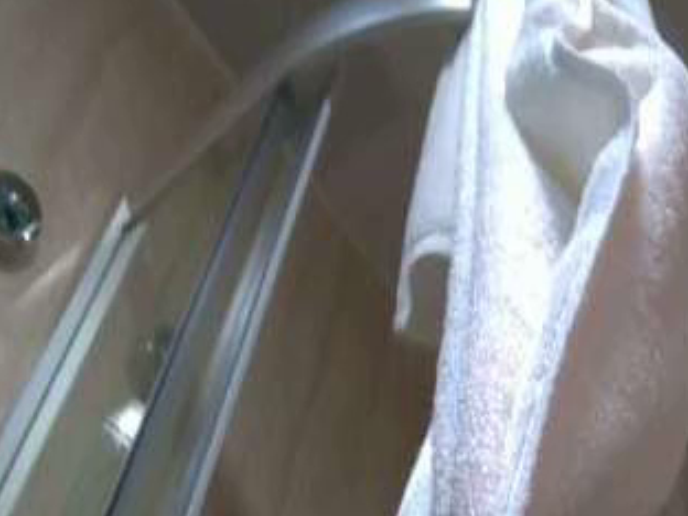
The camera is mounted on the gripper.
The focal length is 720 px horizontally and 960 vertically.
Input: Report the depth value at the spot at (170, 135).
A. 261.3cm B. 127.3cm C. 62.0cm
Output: B
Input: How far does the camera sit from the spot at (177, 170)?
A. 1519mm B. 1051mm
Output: B
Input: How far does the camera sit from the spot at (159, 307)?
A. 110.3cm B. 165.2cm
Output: A
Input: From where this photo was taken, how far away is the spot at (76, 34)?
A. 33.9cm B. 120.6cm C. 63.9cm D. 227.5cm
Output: B
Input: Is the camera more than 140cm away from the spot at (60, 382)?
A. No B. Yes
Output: A
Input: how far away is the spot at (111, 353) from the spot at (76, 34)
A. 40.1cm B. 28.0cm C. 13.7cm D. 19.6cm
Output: A
